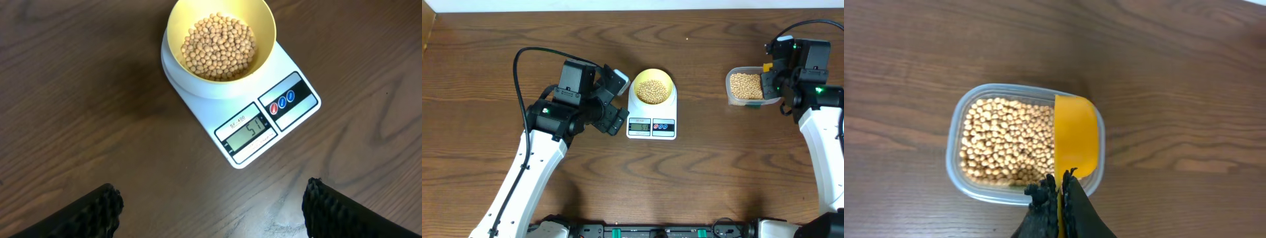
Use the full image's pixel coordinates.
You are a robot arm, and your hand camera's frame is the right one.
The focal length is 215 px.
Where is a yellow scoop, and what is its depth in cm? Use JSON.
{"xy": [1076, 142], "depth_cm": 13.5}
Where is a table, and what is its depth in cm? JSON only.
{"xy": [910, 39], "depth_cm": 28.5}
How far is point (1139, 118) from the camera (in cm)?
33.8
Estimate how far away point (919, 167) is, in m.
0.26
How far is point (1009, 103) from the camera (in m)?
0.24
